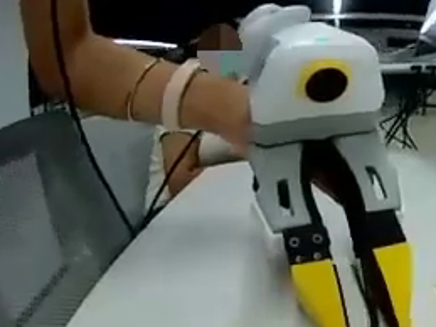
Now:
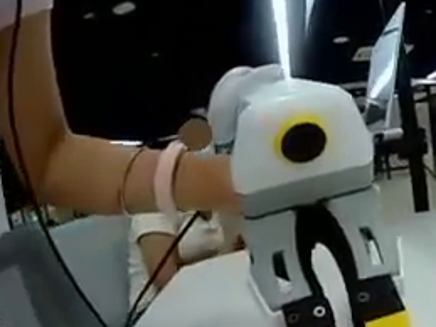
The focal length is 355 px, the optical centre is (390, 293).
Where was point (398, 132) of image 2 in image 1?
out of view
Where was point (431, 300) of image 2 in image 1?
out of view
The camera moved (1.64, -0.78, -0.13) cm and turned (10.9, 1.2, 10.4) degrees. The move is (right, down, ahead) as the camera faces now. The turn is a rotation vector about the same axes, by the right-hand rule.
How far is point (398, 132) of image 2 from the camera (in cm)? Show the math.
Match in image 1: out of view, so can't triangulate
Estimated depth ≈ 56.1 cm
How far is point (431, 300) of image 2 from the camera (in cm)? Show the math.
Match in image 1: out of view, so can't triangulate
Estimated depth ≈ 29.5 cm
